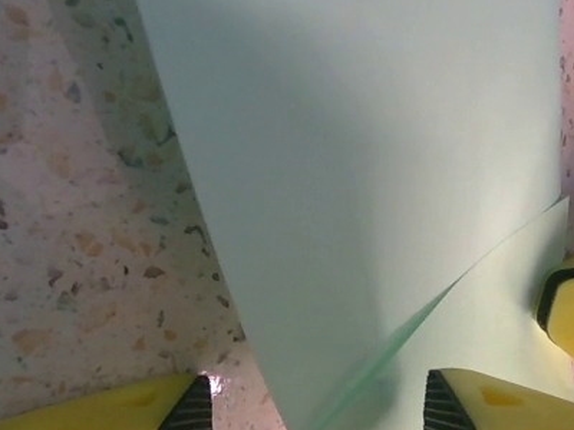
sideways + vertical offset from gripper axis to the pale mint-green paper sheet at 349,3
right by 0.005 meters, then up by 0.057 meters
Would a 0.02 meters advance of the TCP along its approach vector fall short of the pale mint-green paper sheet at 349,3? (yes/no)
yes
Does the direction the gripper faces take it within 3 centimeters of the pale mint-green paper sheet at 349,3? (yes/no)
no
